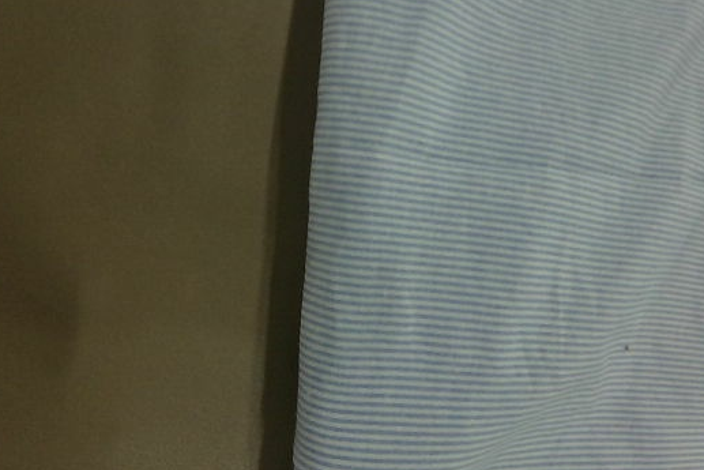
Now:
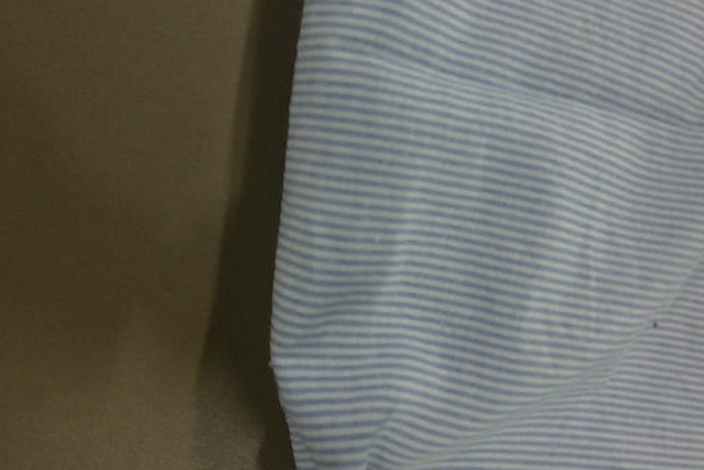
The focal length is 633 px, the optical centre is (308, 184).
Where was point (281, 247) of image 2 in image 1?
[310, 304]
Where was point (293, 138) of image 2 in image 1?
[315, 215]
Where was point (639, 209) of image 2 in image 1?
[595, 251]
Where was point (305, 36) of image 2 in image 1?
[321, 135]
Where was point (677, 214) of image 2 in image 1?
[627, 253]
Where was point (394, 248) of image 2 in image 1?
[400, 302]
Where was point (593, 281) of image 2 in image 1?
[561, 313]
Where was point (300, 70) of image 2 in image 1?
[318, 162]
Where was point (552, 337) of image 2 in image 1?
[530, 362]
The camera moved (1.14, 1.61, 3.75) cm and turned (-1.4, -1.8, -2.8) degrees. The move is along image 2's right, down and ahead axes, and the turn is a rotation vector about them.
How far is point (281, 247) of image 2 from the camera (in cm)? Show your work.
In image 1: (310, 304)
Lens distortion: small
With the camera's turn undone = (310, 304) rotated by (1.4, 1.8, 2.8) degrees = (324, 289)
Disparity in x = 324 - 281 = 43 px
Pixels from centre = 324 - 308 = 16 px
Depth = (focal length × move right - pixels from centre × move ahead) / disparity = (633 × 1.14 - 16 × 3.75) / 43 = (721.62 - 60) / 43 = 661.62 / 43 = 15.4 cm
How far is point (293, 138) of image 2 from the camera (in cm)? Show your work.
In image 1: (315, 215)
Lens distortion: small
With the camera's turn undone = (315, 215) rotated by (1.4, 1.8, 2.8) degrees = (334, 200)
Disparity in y = 200 - 138 = 62 px
Pixels from centre = 200 - 184 = 16 px
Depth = (focal length × move down - pixels from centre × move ahead) / disparity = (633 × 1.61 - 16 × 3.75) / 62 = (1019.13 - 60) / 62 = 959.13 / 62 = 15.5 cm
